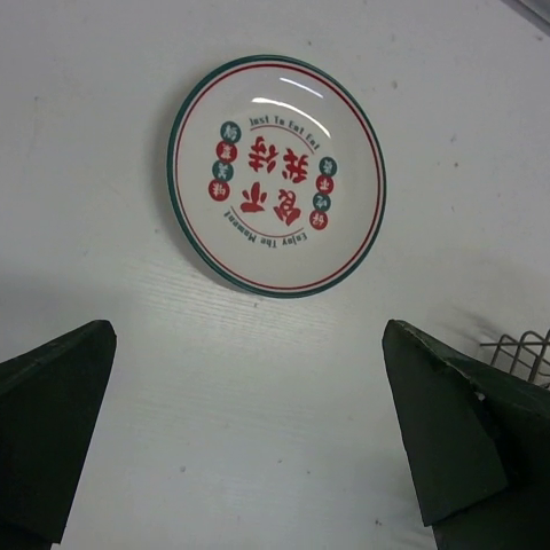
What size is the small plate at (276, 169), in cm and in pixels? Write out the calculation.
Actual size: about 19.3 cm
Opposite edges: (276, 56), (276, 296)
Size in the image = 296 - 56 = 240 px
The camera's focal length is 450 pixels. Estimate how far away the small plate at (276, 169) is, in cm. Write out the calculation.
Distance = focal length * actual size / size in the image = 450 * 19.3 / 240 = 36.2 cm
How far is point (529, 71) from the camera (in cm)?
50.7
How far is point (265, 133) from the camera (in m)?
0.369
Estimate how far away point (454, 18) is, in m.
0.461
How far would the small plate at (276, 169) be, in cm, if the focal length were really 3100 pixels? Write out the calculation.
Distance = focal length * actual size / size in the image = 3100 * 19.3 / 240 = 249.3 cm
